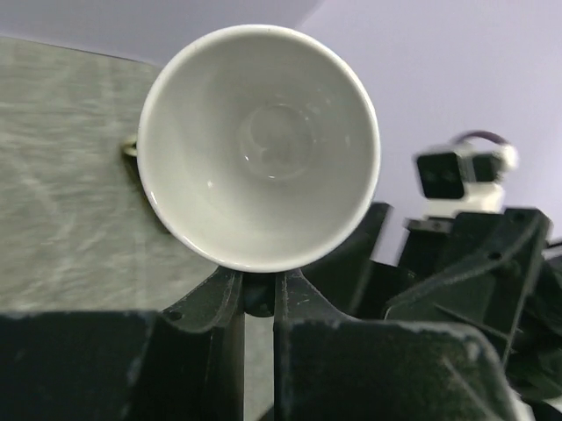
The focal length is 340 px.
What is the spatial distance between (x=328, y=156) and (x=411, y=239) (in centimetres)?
20.2

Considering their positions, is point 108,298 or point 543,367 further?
point 108,298

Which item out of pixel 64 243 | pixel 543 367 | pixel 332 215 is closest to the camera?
pixel 332 215

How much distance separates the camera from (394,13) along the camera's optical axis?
689 millimetres

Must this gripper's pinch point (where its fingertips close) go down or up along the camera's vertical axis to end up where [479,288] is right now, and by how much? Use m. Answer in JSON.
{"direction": "down", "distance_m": 0.025}

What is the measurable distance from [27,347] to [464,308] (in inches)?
8.08

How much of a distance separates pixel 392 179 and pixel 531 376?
0.543 meters

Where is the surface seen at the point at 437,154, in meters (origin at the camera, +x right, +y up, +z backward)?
(0.126, 0.046, -0.274)

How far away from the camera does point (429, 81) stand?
26.62 inches

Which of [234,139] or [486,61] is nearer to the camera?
[234,139]

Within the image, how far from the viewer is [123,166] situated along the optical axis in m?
0.576

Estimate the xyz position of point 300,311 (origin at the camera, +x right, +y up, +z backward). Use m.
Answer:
(0.005, -0.023, -0.080)

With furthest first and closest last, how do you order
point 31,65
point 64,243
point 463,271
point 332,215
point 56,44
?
1. point 56,44
2. point 31,65
3. point 64,243
4. point 463,271
5. point 332,215

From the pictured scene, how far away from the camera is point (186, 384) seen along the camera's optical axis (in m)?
0.049

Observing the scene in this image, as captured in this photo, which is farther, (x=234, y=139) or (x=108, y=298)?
(x=108, y=298)

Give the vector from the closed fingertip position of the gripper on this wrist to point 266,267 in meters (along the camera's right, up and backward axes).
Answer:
(0.002, 0.002, 0.051)

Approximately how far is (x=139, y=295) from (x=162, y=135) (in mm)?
459

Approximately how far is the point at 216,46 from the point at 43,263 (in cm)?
45.4

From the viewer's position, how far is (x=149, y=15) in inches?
24.44

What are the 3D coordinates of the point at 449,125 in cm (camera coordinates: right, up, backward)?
(33.3, 17.1, -67.2)

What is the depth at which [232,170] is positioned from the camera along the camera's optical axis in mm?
123

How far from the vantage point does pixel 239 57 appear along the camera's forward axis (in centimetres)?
9.6

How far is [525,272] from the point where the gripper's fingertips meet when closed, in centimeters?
15.4

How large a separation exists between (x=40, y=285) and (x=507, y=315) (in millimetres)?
478

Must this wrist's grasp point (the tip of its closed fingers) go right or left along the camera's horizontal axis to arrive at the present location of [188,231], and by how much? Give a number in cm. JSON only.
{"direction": "left", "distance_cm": 2.0}

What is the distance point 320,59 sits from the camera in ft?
0.295

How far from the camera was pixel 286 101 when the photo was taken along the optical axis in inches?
4.49
